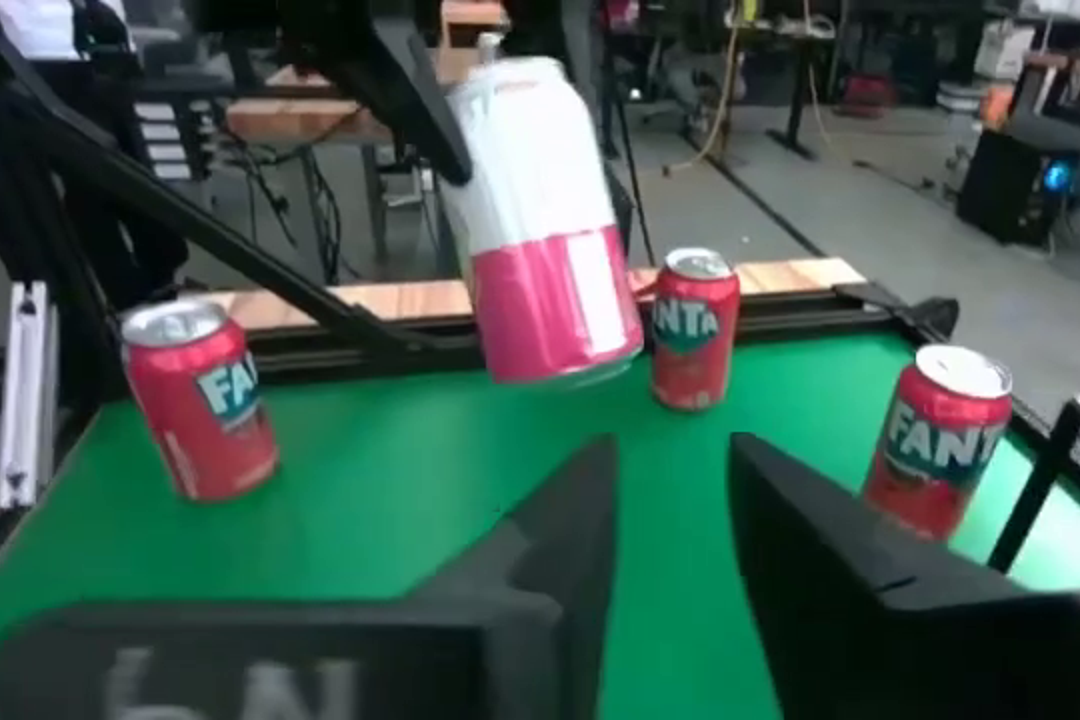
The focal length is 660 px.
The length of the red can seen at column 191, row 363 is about 12.9 cm.
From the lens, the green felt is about 47.8 cm away.
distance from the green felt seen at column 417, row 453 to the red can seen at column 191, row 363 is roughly 15.8 cm
